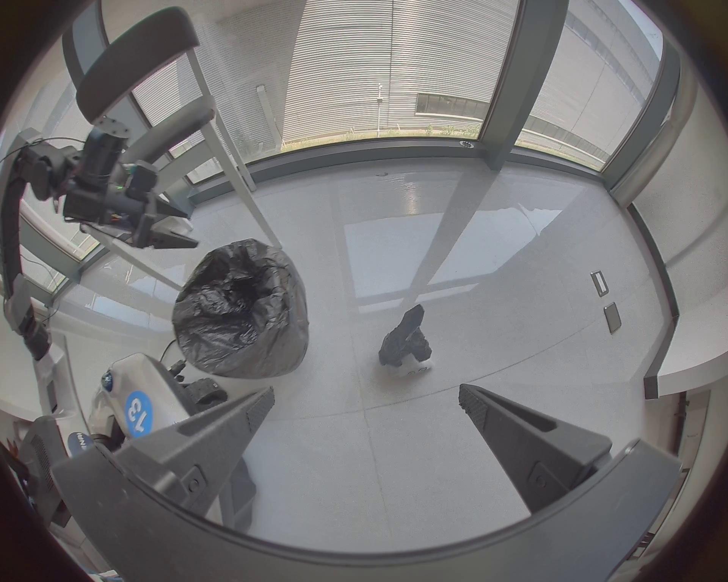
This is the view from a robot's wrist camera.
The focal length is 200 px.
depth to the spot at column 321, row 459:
15 in
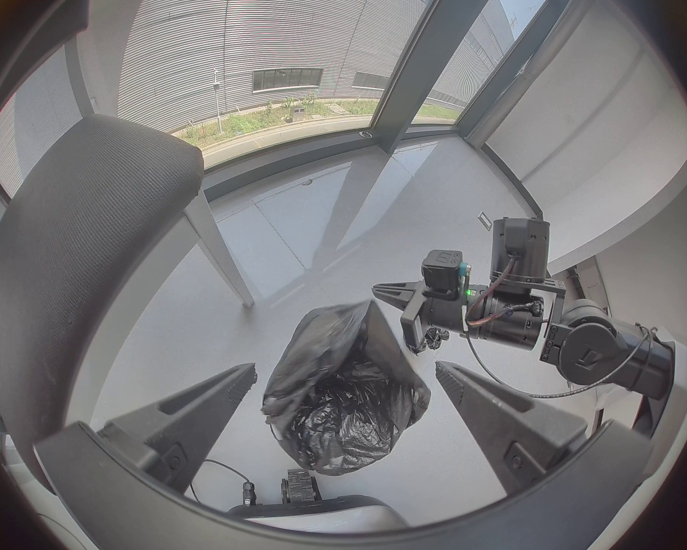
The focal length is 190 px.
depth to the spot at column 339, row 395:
12 in
